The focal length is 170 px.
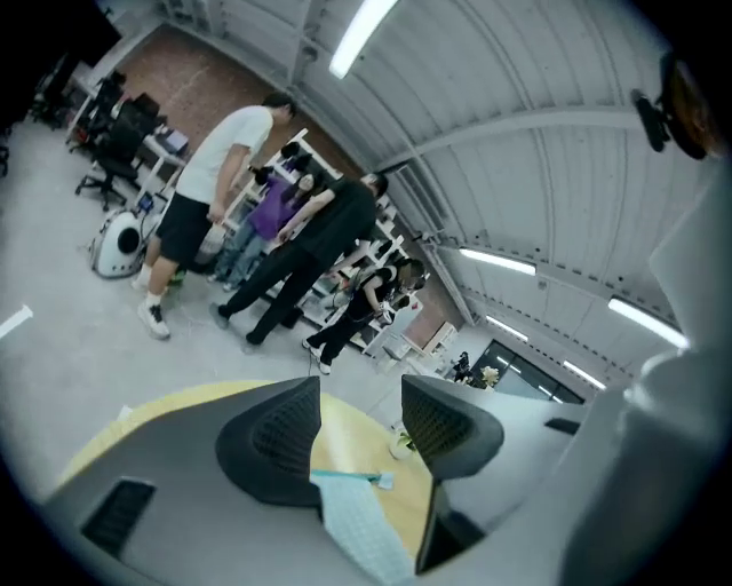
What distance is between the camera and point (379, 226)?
7.875 feet

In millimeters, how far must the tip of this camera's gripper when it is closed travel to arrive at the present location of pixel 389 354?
3074

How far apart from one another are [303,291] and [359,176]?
2.425 m

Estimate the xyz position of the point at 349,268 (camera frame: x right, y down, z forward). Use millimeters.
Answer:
(-205, -353, 2438)

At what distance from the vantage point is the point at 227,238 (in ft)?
5.110

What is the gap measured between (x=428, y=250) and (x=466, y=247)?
1070 millimetres

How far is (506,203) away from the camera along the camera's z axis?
163.8 cm

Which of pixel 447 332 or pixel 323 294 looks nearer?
pixel 323 294

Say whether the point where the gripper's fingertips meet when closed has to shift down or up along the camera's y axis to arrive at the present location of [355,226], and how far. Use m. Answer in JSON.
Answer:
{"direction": "up", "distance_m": 0.506}

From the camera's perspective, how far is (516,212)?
5.296 ft

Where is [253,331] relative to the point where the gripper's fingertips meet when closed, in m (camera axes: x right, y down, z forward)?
(-0.872, 0.246, 1.095)

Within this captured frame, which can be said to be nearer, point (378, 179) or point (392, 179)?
point (378, 179)

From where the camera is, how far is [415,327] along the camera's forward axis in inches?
177.00

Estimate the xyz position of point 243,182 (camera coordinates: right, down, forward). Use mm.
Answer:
(-1695, -1557, 1892)

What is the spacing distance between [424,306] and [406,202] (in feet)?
8.707

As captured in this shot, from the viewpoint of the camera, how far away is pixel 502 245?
2262mm

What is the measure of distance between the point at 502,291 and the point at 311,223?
405.9 cm

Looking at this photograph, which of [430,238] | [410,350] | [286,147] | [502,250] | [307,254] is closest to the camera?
[307,254]

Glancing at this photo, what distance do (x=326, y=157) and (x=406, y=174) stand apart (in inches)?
50.26

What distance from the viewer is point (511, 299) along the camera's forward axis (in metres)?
3.154

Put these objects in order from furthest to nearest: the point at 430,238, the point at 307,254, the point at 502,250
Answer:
the point at 430,238 → the point at 502,250 → the point at 307,254

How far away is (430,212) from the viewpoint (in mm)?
2572

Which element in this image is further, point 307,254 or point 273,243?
point 273,243

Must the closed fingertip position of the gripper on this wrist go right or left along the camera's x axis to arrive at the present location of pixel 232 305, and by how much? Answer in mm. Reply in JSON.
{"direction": "left", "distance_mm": 966}

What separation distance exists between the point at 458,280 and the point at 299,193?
4.443 m

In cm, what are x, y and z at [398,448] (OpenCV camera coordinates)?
(7.2, 32.0, 28.2)

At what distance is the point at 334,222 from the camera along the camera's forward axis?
1.050 metres
